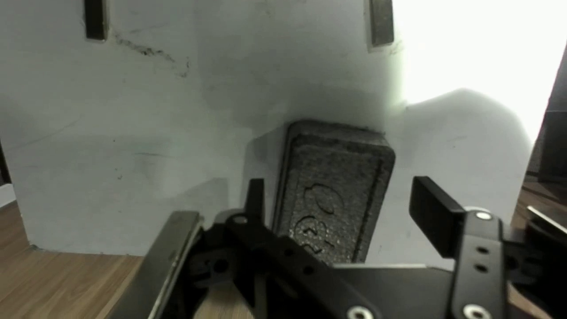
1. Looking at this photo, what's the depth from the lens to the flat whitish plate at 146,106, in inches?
7.0 in
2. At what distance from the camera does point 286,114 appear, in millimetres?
171 mm
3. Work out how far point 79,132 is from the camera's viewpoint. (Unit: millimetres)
185 mm
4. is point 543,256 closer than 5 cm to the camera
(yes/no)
No
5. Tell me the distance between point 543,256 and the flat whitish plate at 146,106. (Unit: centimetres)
18.5 cm
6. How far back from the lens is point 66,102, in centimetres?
18.0 cm
